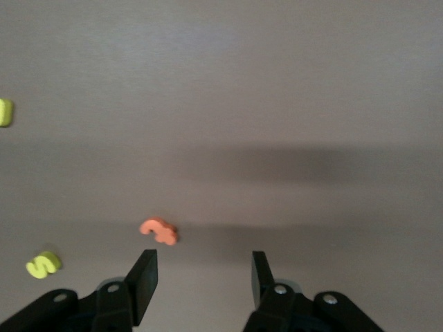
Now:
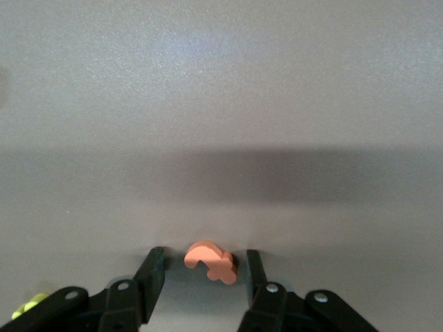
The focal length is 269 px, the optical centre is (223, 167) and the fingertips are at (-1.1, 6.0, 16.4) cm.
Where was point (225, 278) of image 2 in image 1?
[167, 240]
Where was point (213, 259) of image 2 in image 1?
[159, 229]
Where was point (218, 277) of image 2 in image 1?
[162, 240]
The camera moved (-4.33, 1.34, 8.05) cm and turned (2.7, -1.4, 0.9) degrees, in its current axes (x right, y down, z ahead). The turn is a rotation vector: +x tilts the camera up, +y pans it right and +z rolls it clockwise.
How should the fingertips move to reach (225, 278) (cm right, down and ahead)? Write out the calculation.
Match in image 1: (167, 240)
Lens distortion: small
With the camera's turn undone = (167, 240) rotated by (-2.7, 1.4, -0.9) degrees = (174, 254)
Parallax in x = 174 - 225 = -51 px
Pixels from centre = 174 - 223 = -49 px
Depth = (focal length * move right - pixels from centre * move ahead) / parallax = (269 * (-4.33) - (-49) * 8.05) / (-51) = (-1164.77 - (-394.45)) / (-51) = -770.32 / (-51) = 15.1 cm
Right of the camera = (x - centre x) * depth / focal length = (225 - 223) * 15.1 / 269 = 0.1 cm
Down from the camera = (y - centre y) * depth / focal length = (278 - 167) * 15.1 / 269 = 6.2 cm
Offset = (right, down, depth) - fingertips = (0.1, 6.2, 15.1) - (-1.1, 6.0, 16.4) = (1.2, 0.2, -1.3) cm
Between the fingers? yes
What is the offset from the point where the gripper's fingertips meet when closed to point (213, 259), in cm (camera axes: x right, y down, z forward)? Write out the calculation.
Match in image 1: (159, 229)
Lens distortion: small
With the camera's turn undone = (159, 229) rotated by (-2.7, 1.4, -0.9) degrees = (166, 243)
Parallax in x = 166 - 213 = -47 px
Pixels from centre = 166 - 223 = -57 px
Depth = (focal length * move right - pixels from centre * move ahead) / parallax = (269 * (-4.33) - (-57) * 8.05) / (-47) = (-1164.77 - (-458.85)) / (-47) = -705.92 / (-47) = 15.0 cm
Right of the camera = (x - centre x) * depth / focal length = (213 - 223) * 15.0 / 269 = -0.6 cm
Down from the camera = (y - centre y) * depth / focal length = (259 - 167) * 15.0 / 269 = 5.1 cm
Offset = (right, down, depth) - fingertips = (-0.6, 5.1, 15.0) - (-1.1, 6.0, 16.4) = (0.5, -0.9, -1.4) cm
Between the fingers? yes
